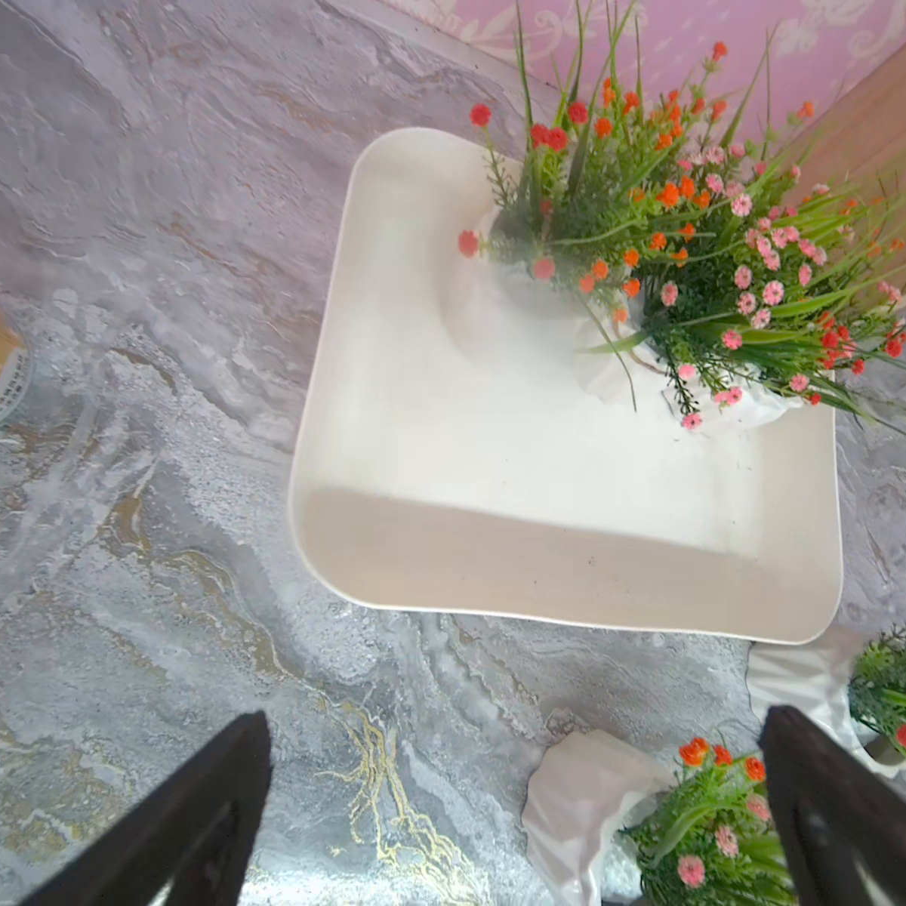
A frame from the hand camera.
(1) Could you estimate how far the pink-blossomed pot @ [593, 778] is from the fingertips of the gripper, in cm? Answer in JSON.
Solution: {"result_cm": 23.3}
